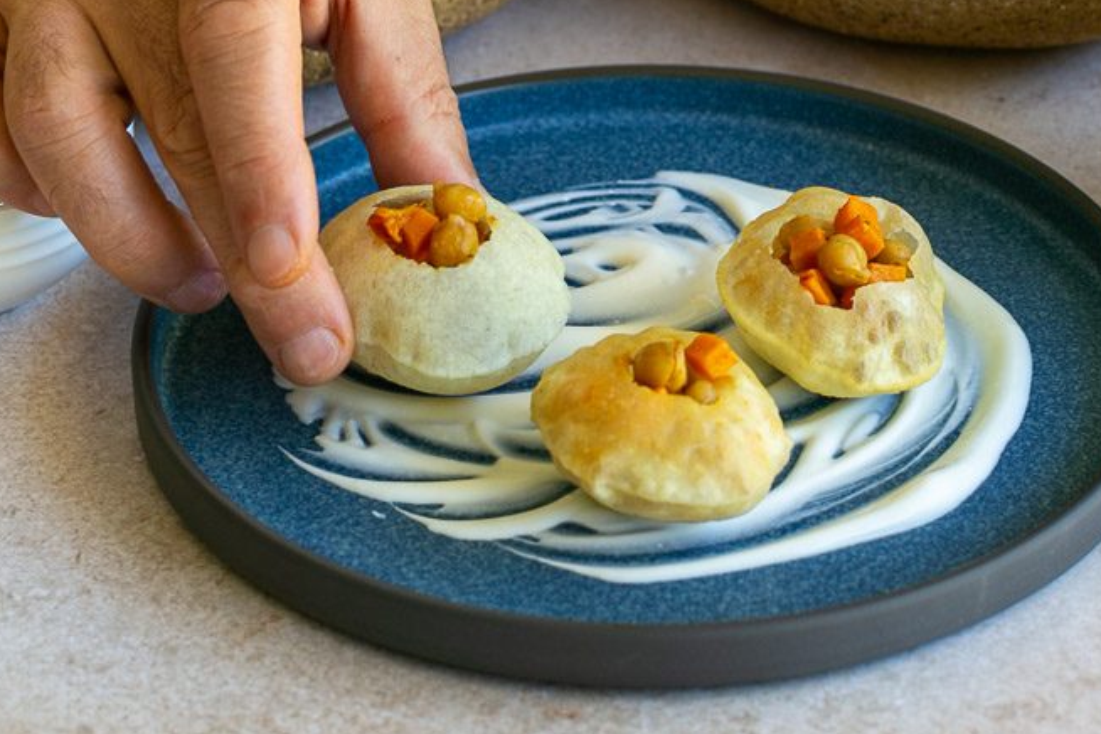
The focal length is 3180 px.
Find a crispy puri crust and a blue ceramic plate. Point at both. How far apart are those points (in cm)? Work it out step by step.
Crispy puri crust: at (657, 435), depth ≈ 62.5 cm
Blue ceramic plate: at (756, 608), depth ≈ 61.4 cm
Gap across the image ≈ 3.7 cm
Depth gap = 62.5 - 61.4 = 1.1 cm
Total distance = √(gap across the image² + depth gap²) = √(3.7² + 1.1²) = 3.9 cm
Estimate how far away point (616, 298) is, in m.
0.698
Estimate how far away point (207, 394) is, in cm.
67.7
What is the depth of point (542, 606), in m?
0.617
